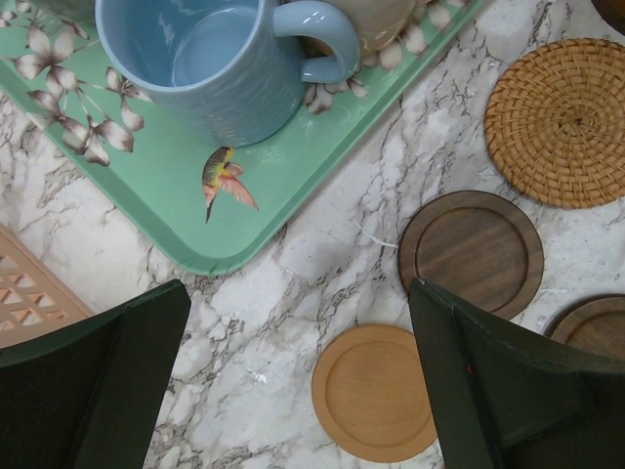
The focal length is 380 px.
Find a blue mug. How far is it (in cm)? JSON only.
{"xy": [213, 39], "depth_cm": 27.3}
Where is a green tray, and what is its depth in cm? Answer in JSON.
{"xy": [57, 73], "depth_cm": 29.6}
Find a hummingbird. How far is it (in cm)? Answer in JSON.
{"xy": [220, 173], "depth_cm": 27.3}
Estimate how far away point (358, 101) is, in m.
0.260
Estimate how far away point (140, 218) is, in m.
0.269
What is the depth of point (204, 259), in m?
0.270
